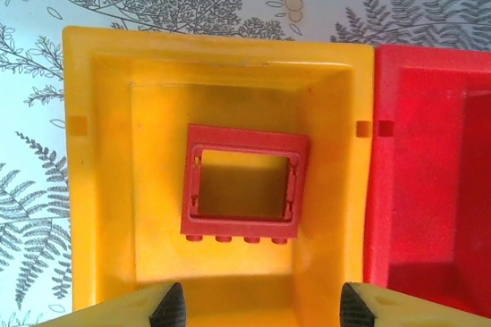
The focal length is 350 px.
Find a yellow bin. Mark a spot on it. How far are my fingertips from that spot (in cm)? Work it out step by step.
Where the fingertips would meet: at (262, 299), depth ≈ 9.4 cm
Yellow bin: at (262, 300), depth ≈ 22.5 cm
Ahead = object depth - fingertip depth = 22.5 - 9.4 = 13.1 cm
Right of the fingertips ≈ 0.2 cm
Down from the fingertips ≈ 4.9 cm
Straight-line distance = sqrt(ahead^2 + right^2 + down^2) = sqrt(13.1^2 + 0.2^2 + 4.9^2) = 14.0 cm
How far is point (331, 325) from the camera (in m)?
0.17
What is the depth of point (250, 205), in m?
0.22
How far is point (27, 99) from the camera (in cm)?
19.1
